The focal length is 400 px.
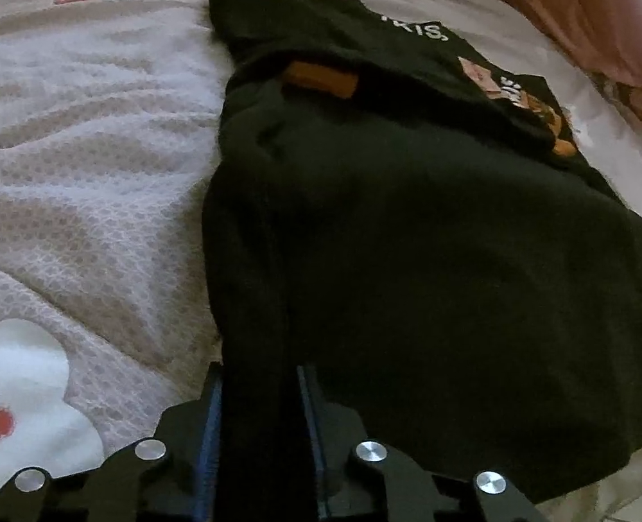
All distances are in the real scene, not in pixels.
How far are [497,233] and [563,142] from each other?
23.4 centimetres

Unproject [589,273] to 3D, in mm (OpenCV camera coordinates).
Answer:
(175, 5, 213)

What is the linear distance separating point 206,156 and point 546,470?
0.207m

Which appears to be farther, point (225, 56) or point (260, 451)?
point (225, 56)

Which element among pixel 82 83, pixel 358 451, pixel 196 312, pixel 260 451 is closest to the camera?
pixel 358 451

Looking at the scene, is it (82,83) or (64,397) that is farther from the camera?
(82,83)

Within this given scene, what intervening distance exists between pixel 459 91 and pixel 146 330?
0.265m

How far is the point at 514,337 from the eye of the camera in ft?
0.519

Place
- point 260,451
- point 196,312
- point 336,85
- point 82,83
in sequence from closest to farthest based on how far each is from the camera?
point 260,451
point 196,312
point 82,83
point 336,85

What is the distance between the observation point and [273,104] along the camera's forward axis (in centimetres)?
18.9

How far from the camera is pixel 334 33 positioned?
26.7 centimetres

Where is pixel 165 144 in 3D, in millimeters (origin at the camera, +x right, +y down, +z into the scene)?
(-68, -53, 163)

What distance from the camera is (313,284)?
0.133 meters

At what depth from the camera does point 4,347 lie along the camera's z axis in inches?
3.48

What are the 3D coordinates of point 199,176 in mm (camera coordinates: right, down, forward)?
(-51, -37, 162)

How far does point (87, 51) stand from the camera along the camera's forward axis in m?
0.204

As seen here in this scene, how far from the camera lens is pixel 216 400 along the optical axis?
95 millimetres

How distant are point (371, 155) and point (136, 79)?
5.55 inches

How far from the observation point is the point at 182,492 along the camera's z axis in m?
0.063

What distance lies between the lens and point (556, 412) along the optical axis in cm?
14.6

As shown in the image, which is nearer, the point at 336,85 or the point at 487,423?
the point at 487,423

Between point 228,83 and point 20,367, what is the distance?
0.628 feet

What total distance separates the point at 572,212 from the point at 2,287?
12.09 inches
